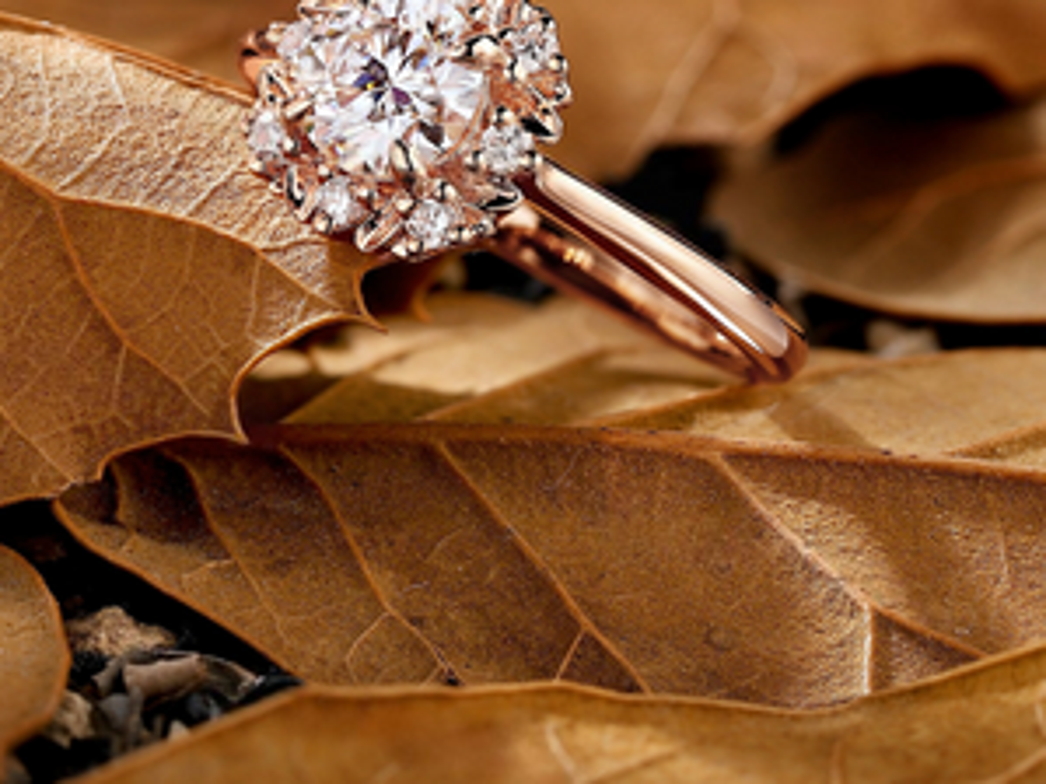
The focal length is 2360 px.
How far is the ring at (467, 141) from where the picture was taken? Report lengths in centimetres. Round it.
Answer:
8
